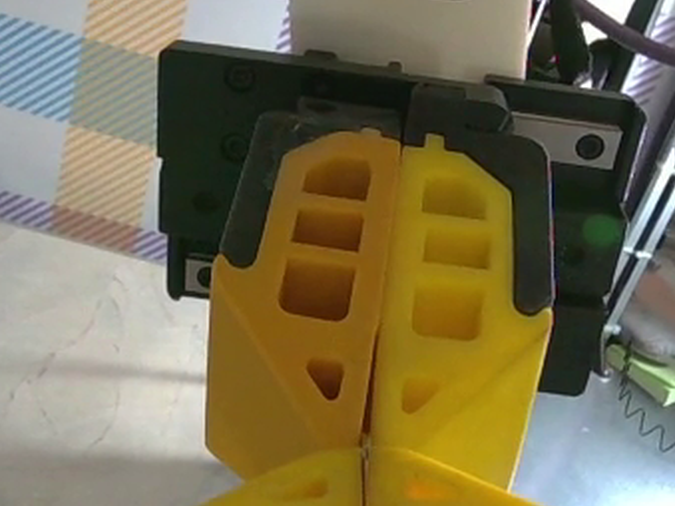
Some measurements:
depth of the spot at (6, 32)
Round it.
Approximately 0.72 m
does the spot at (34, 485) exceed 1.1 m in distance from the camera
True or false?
False
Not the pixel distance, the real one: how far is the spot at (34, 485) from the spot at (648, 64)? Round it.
Approximately 0.60 m
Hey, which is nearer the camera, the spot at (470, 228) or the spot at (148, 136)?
The spot at (470, 228)
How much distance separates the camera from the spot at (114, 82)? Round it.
Approximately 0.74 m
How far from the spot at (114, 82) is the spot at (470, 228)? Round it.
Approximately 0.67 m
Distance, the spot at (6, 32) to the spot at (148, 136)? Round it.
Approximately 0.16 m
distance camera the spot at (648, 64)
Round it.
Approximately 0.70 m
